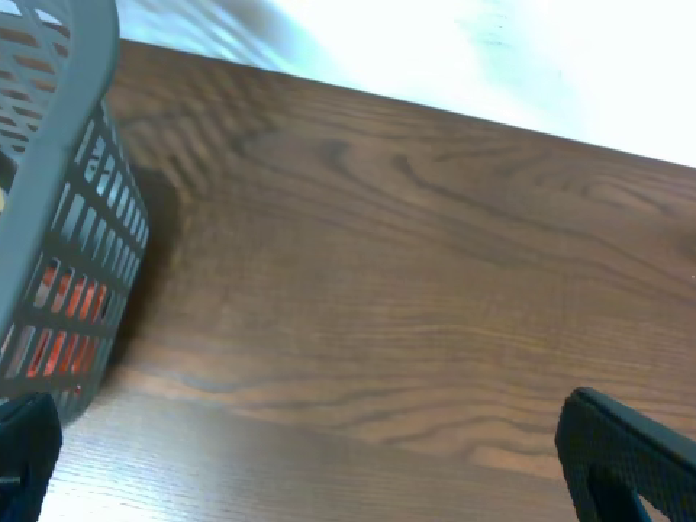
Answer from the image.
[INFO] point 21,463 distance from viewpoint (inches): 3.1
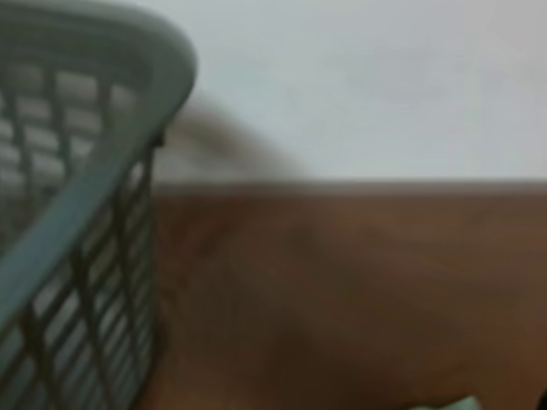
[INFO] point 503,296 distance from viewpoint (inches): 20.5
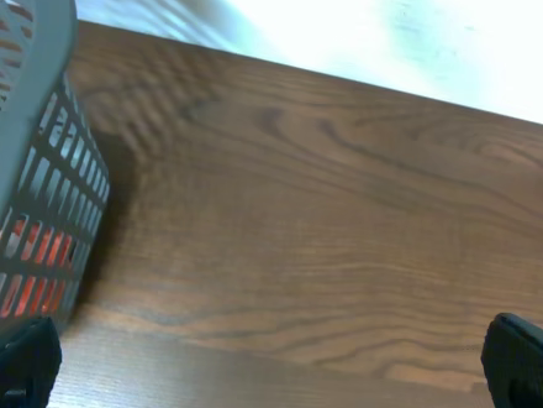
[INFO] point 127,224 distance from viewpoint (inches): 17.6
